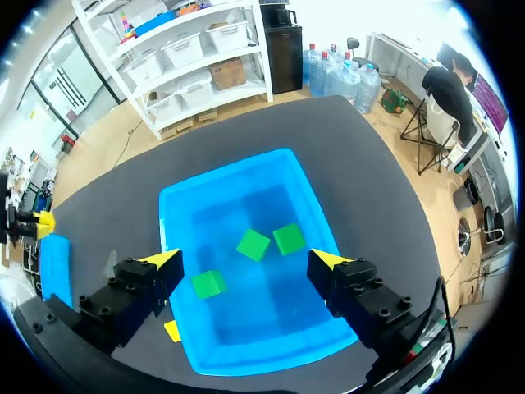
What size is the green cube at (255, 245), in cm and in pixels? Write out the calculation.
Actual span ≈ 3.1 cm
Edges: (242, 239), (266, 251)
Span in pixels = √((266 − 242)² + (251 − 239)²) = 27 px
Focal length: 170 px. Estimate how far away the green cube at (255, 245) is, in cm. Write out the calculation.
Distance = focal length × actual span ÷ span in pixels = 170 × 3.1 ÷ 27 = 19.5 cm
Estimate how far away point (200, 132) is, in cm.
33.5
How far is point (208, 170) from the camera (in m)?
0.289
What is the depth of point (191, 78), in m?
1.159
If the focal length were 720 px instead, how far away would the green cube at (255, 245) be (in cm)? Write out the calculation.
Distance = focal length × actual span ÷ span in pixels = 720 × 3.1 ÷ 27 = 82.7 cm
